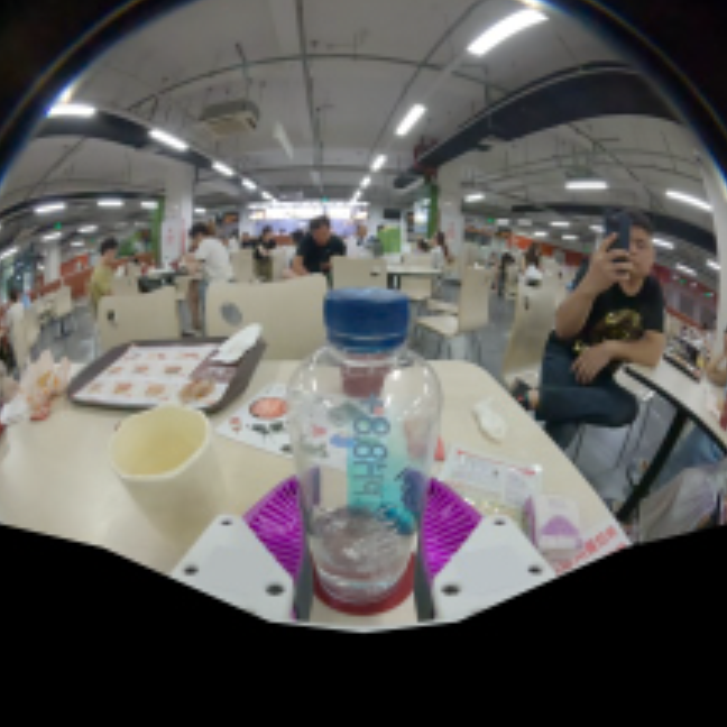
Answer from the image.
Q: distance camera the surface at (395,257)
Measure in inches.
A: 91.1 inches
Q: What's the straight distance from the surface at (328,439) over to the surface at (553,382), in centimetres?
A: 103.6 centimetres
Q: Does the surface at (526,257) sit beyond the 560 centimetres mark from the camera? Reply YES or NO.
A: NO
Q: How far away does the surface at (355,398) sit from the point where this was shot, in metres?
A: 0.086 metres
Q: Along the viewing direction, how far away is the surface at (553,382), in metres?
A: 0.871 metres
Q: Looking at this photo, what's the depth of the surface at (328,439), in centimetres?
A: 8.6 centimetres
